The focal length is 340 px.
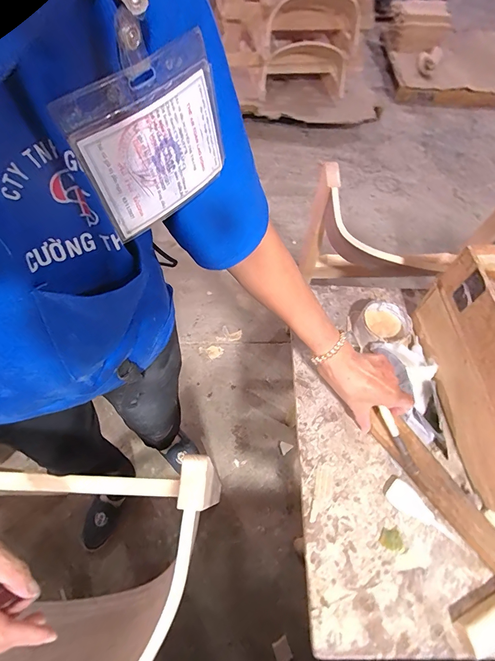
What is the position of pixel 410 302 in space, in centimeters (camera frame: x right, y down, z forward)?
(31.0, -5.3, 64.9)

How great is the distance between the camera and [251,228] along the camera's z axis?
0.314 metres

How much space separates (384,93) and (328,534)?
2665 mm

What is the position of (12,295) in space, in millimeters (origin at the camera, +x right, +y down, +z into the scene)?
(-130, -19, 189)

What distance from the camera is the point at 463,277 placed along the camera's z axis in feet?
1.556

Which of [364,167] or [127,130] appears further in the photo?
[364,167]

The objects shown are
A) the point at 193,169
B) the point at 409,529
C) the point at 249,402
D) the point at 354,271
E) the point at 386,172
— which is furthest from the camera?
the point at 386,172

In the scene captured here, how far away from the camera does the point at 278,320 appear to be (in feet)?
4.386

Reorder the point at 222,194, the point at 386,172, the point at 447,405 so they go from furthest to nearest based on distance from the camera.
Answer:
the point at 386,172, the point at 447,405, the point at 222,194

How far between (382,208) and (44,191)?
1848mm

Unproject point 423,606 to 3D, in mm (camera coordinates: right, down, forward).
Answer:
(210, 328, 406)

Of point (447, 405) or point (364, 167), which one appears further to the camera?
point (364, 167)

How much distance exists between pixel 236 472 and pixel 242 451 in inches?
2.66

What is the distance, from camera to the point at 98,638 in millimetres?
416

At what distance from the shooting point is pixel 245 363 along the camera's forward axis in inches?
50.04

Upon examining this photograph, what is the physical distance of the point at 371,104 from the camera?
77.42 inches

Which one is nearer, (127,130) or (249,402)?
(127,130)

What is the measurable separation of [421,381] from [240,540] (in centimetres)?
75.0

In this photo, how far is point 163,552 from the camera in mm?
959

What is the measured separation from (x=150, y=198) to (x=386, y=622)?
19.96 inches

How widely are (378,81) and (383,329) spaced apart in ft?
7.994

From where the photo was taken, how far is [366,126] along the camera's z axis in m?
2.008

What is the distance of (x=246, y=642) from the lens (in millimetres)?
869
